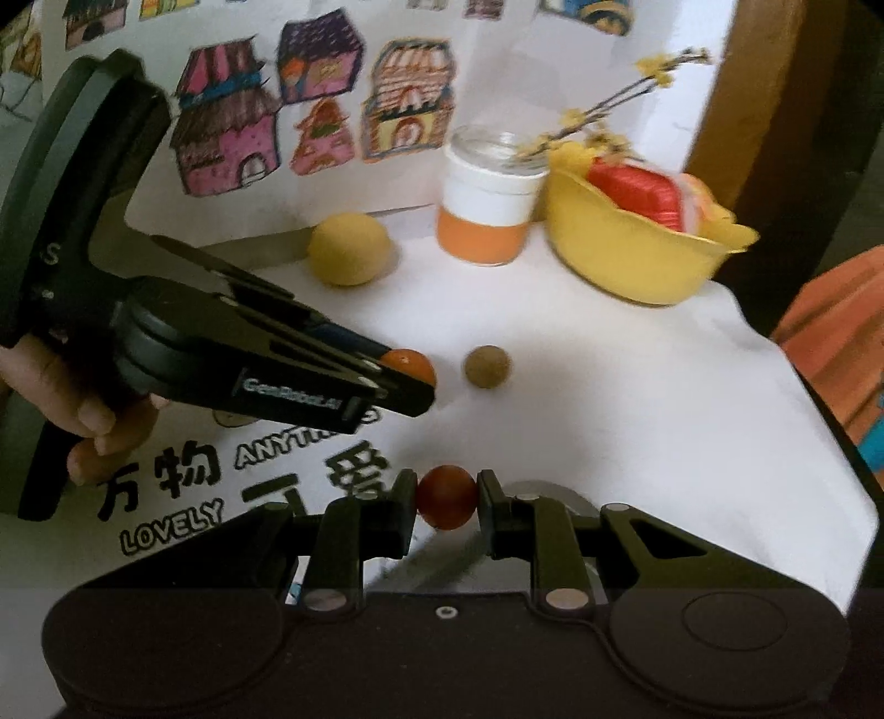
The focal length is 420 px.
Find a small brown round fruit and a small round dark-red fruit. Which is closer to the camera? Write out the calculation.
Small brown round fruit: at (485, 365), depth ≈ 25.0 cm
Small round dark-red fruit: at (446, 496), depth ≈ 13.5 cm
Comparison: 13.5 < 25.0
Closer: small round dark-red fruit
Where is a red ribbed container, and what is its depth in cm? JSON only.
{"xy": [635, 194], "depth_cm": 29.6}
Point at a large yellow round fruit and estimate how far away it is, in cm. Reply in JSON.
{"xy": [349, 255], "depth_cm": 28.3}
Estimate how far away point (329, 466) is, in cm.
21.3
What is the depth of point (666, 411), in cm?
27.4
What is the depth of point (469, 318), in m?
0.308
